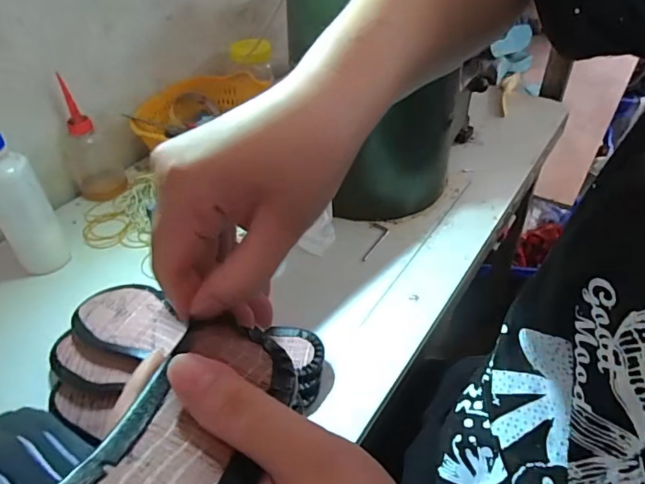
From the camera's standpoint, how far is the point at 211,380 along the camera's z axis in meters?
0.169

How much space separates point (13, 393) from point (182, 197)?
1.332 feet

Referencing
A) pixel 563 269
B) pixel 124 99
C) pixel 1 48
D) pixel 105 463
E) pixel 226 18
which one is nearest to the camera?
pixel 105 463

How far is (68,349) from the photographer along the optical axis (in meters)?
0.446

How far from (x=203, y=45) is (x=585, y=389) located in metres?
0.768

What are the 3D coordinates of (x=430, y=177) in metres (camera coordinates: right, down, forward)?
(0.156, -0.092, 0.687)

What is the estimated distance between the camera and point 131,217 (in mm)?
634

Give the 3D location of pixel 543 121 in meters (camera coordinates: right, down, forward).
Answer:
(0.376, -0.206, 0.811)

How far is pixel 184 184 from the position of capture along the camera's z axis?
18.7cm

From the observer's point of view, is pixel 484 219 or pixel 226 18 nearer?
pixel 484 219

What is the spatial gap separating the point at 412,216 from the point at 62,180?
1.577 feet

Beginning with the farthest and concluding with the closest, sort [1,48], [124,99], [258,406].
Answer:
[124,99]
[1,48]
[258,406]

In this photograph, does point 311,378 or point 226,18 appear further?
point 226,18

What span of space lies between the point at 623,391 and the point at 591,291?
0.047 metres

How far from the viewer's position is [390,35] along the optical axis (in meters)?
0.231

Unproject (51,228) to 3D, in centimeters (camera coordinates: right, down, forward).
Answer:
(-31.4, -1.6, 54.8)

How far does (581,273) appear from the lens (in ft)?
0.785

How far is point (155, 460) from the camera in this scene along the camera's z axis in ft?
0.490

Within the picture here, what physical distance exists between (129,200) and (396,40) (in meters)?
0.522

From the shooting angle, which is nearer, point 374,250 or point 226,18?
point 374,250

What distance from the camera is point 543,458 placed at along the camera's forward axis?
0.272 metres

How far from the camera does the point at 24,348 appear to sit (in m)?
0.500

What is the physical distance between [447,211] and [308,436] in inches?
20.29
